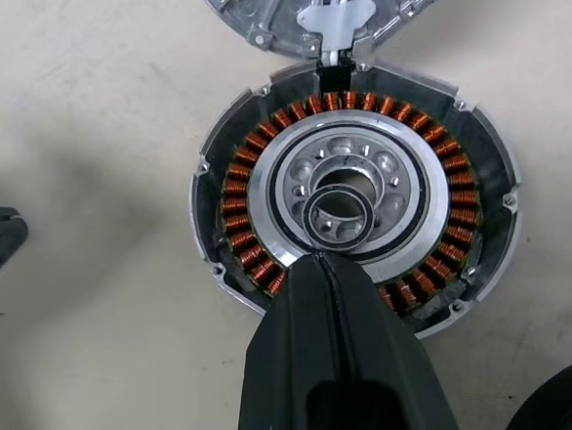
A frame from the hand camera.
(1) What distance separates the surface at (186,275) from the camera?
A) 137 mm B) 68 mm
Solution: A
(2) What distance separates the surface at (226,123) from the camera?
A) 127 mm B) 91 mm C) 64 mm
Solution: A
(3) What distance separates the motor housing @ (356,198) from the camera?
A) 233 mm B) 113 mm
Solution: B
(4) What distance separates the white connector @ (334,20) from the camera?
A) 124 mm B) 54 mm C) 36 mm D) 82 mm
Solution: A
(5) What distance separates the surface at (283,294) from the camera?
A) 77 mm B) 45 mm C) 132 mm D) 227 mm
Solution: A
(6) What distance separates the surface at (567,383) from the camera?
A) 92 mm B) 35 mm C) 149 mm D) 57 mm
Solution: A
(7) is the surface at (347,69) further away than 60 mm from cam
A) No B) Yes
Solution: B
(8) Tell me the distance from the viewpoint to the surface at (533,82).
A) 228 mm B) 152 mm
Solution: B
